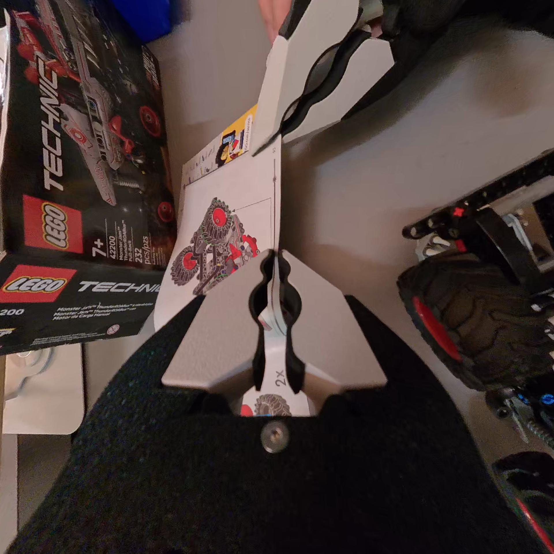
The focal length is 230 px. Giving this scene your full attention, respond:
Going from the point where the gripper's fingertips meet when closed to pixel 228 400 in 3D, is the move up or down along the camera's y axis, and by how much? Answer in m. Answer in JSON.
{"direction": "down", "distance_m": 0.051}

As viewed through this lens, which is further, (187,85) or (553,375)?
(187,85)

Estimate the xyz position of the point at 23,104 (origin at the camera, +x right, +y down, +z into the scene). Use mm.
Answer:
(-149, -102, 137)

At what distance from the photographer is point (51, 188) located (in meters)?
0.144

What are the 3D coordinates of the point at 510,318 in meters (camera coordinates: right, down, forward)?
(0.074, 0.013, 0.074)

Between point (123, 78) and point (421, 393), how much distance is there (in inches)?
12.70

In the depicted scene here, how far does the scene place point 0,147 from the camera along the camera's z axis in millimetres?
124

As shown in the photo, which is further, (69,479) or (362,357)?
(362,357)

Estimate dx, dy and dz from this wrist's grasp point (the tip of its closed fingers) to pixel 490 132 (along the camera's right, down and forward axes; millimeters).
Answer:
(172, -102, 34)

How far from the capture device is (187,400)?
6.0 centimetres

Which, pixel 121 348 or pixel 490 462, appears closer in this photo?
pixel 490 462

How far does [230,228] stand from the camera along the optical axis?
0.593 ft

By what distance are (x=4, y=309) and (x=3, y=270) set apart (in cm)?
3.2

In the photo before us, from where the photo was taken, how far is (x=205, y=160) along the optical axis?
0.719ft

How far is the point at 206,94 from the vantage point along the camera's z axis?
26.1 centimetres

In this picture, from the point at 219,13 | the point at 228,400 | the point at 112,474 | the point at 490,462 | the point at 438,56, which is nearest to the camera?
the point at 112,474

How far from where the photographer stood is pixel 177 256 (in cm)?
21.8

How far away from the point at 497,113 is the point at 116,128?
314 millimetres

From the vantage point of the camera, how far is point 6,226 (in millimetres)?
122

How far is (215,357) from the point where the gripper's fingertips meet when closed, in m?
0.092

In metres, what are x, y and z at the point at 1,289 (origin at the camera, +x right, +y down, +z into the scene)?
(-0.155, 0.007, 0.131)

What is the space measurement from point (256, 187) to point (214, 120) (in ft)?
0.499

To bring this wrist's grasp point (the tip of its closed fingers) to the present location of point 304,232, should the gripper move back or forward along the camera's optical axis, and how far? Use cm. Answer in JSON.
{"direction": "forward", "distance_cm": 6.9}

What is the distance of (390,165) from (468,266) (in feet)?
0.509

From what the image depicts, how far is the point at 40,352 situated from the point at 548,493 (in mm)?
452

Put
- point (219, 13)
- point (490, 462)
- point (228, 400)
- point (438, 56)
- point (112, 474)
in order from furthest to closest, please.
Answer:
point (219, 13) > point (438, 56) > point (490, 462) > point (228, 400) > point (112, 474)

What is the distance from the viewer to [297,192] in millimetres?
226
